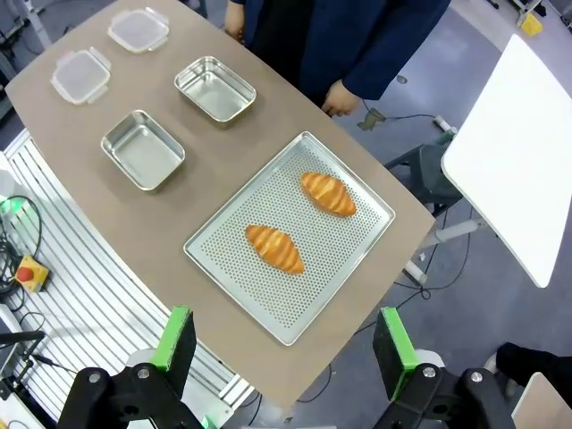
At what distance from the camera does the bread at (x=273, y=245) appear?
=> Approximately 0.651 m
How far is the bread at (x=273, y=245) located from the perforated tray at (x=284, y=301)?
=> Approximately 0.126 m
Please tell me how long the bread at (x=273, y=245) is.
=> Approximately 0.138 m
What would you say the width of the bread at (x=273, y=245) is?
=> Approximately 0.068 m
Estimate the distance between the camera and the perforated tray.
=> Approximately 0.673 m
